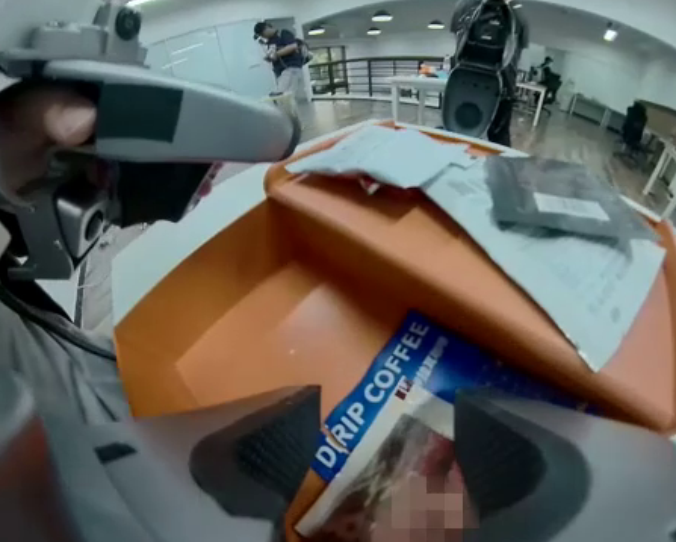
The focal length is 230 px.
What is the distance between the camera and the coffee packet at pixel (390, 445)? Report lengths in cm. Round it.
The depth is 9 centimeters.

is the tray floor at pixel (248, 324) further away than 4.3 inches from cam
yes

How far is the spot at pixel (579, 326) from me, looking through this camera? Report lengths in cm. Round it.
5 centimeters.

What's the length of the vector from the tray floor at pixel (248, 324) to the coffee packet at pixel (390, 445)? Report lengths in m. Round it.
approx 0.12 meters

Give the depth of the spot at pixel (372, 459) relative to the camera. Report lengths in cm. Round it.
The spot at pixel (372, 459) sits about 9 centimeters away.

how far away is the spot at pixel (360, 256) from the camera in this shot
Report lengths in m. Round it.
It's 0.11 meters away.

